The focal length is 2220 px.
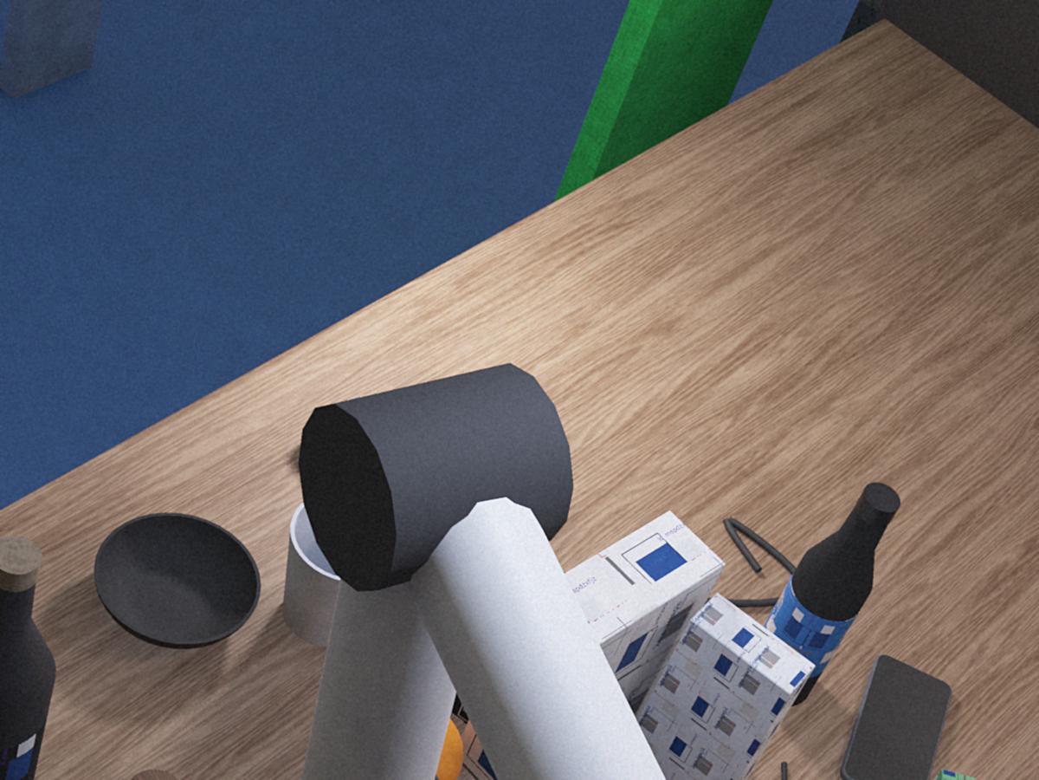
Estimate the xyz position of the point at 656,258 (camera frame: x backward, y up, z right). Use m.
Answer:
(-2.186, 0.129, 0.135)

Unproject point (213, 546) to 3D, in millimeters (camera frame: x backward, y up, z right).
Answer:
(-1755, -124, -242)

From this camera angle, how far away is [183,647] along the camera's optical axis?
65.75 inches

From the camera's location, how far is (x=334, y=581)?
1.667m

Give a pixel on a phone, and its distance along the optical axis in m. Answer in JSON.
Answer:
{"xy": [897, 724], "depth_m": 1.839}

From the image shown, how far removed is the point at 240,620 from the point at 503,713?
0.578 metres

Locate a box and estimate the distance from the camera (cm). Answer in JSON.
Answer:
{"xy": [721, 696], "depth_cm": 164.3}

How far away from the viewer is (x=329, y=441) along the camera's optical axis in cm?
120.8

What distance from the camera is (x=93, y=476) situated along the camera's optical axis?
5.896 ft

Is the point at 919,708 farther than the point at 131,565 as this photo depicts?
Yes

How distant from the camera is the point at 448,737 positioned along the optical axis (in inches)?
64.15

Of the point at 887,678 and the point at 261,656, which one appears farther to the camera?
the point at 887,678

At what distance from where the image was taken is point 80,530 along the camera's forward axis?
1.755 m

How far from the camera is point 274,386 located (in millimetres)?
1922

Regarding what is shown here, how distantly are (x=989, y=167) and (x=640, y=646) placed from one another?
1.022 m

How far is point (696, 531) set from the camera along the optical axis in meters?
1.941

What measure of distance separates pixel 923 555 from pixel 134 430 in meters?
1.390

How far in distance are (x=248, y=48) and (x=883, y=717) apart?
7.195 feet

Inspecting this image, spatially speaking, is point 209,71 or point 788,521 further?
point 209,71
